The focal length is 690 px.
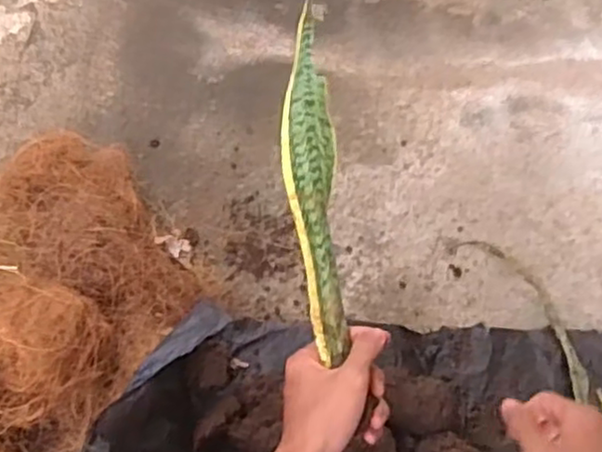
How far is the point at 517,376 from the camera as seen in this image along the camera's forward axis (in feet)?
2.385

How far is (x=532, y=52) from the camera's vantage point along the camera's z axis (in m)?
1.014

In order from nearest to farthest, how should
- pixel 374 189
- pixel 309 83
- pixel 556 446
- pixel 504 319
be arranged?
pixel 556 446, pixel 309 83, pixel 504 319, pixel 374 189

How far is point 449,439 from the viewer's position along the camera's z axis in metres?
0.662

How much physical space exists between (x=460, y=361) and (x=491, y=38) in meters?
0.510

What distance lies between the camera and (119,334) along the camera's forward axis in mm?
680

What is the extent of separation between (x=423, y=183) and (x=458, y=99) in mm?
157

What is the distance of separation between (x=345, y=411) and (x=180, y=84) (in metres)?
0.590

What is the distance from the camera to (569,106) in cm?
96.9

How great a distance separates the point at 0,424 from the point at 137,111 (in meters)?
0.443

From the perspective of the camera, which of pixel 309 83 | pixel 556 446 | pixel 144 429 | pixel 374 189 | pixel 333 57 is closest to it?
pixel 556 446

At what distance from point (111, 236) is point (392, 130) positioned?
0.401m

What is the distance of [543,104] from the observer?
0.968m

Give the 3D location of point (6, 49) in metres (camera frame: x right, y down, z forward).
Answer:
(-0.412, -0.247, 0.927)

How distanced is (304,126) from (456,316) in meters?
0.313

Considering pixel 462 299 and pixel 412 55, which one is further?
pixel 412 55

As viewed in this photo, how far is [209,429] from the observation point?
645 mm

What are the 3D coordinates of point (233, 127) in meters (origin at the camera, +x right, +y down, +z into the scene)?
(-0.088, -0.127, 0.892)

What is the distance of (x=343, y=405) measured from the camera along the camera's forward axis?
0.469 metres

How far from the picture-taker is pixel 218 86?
3.055 ft

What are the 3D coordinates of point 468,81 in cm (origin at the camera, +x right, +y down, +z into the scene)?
(22.6, -19.7, 97.7)

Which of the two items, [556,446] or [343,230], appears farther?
[343,230]

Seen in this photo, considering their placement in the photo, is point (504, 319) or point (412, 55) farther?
point (412, 55)
